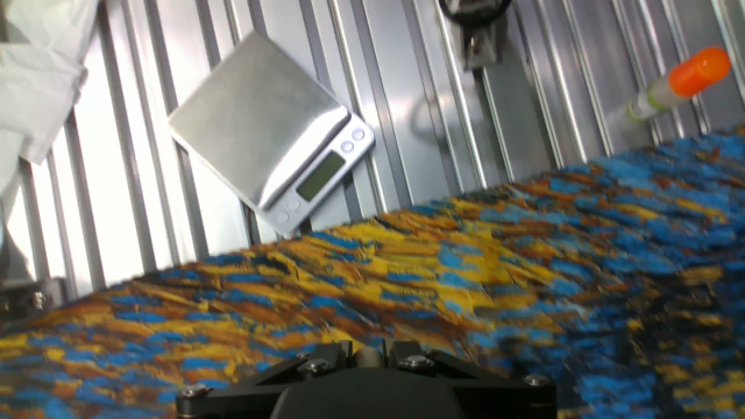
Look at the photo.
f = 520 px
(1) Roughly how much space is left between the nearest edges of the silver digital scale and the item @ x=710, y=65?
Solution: 18 cm.
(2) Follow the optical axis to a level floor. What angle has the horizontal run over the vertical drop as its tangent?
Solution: 6°.
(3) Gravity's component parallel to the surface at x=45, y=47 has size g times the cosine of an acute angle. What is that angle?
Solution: 86°.
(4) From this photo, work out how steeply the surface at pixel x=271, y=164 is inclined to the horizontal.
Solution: 2°.
